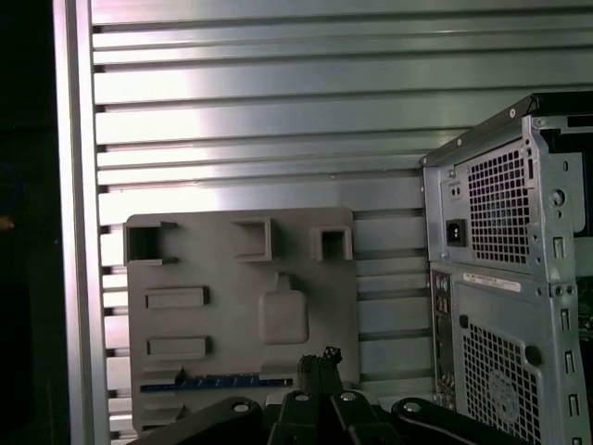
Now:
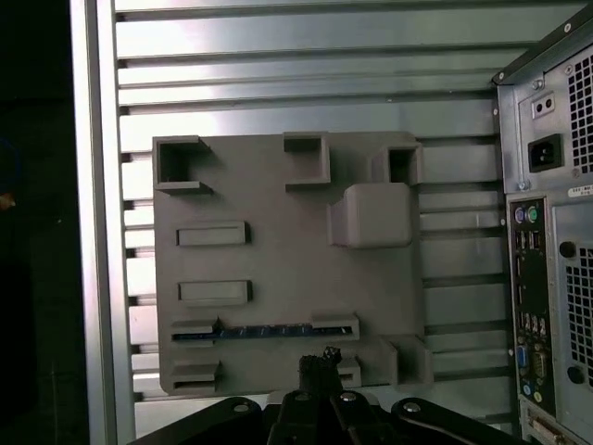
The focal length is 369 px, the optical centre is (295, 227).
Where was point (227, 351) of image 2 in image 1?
[188, 398]
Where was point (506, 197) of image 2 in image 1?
[430, 263]
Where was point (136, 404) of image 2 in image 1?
[112, 441]
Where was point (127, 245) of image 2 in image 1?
[105, 304]
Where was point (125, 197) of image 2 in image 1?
[103, 263]
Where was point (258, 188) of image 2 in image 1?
[215, 258]
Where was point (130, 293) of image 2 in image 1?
[107, 346]
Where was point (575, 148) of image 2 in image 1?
[473, 235]
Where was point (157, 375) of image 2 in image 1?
[130, 417]
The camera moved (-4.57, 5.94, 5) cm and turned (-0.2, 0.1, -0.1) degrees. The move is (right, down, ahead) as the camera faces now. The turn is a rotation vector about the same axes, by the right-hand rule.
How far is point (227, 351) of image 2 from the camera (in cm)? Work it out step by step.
Same point in image 1: (188, 398)
Lens distortion: small
Corrected for the turn = (188, 398) rotated by (0.2, -0.1, 0.1) degrees = (187, 396)
Disparity in y = 396 - 351 = 45 px
Pixels from centre = 396 - 227 = 169 px
Depth = (focal length * move down - pixels from centre * move ahead) / disparity = (369 * 5.94 - 169 * 5) / 45 = (2191.86 - 845) / 45 = 1346.86 / 45 = 29.9 cm
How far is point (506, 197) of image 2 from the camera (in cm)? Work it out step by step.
Same point in image 1: (430, 263)
Lens distortion: small
Corrected for the turn = (430, 263) rotated by (0.2, -0.1, 0.1) degrees = (429, 262)
Disparity in x = 429 - 506 = -77 px
Pixels from centre = 429 - 295 = 134 px
Depth = (focal length * move right - pixels from centre * move ahead) / disparity = (369 * (-4.57) - 134 * 5) / (-77) = (-1686.33 - 670) / (-77) = -2356.33 / (-77) = 30.6 cm
